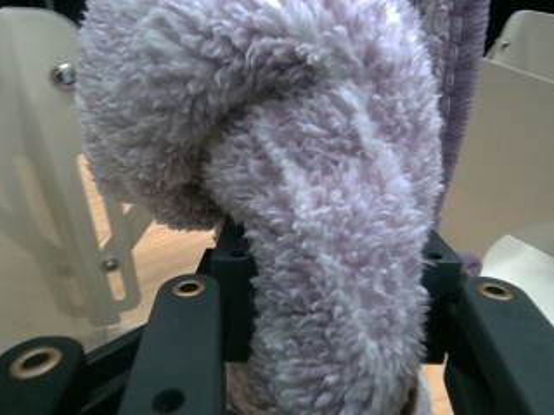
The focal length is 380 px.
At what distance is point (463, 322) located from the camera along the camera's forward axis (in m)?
0.068

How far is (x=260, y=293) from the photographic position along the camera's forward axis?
0.247 ft

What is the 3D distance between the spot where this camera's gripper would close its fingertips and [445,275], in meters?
0.044

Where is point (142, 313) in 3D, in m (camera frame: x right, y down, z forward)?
(-0.083, 0.066, 0.234)

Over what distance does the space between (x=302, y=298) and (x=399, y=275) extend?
0.019 m

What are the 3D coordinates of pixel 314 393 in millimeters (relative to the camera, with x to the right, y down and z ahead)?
(7, 35, 70)

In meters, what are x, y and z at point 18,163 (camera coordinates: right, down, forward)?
(-0.105, -0.018, 0.152)

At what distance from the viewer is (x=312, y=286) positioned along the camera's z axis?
0.070 m

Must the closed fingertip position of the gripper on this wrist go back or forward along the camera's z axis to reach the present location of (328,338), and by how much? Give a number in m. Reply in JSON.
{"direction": "back", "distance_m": 0.045}

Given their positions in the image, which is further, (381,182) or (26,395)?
(381,182)

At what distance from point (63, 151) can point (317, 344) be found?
0.464 feet

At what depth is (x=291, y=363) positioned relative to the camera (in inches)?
2.82

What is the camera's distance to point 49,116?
0.150 meters

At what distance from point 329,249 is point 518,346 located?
3.3cm

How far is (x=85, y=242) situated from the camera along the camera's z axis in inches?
7.34

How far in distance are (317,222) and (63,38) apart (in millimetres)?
129

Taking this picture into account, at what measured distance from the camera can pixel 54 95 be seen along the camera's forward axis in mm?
147

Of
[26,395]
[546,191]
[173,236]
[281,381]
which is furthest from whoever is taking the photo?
[173,236]

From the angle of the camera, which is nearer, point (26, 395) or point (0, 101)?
point (26, 395)

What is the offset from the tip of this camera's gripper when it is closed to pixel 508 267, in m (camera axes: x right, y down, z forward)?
(0.174, 0.040, 0.183)

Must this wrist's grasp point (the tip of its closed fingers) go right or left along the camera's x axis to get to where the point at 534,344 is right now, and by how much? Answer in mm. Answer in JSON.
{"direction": "right", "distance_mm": 28}

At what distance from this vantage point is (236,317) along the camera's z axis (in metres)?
0.077

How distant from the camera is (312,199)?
71mm

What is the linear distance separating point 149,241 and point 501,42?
1.021 ft

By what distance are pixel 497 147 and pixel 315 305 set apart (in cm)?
18.0

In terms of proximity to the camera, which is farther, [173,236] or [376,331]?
[173,236]

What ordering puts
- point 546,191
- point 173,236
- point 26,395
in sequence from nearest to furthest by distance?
point 26,395, point 546,191, point 173,236
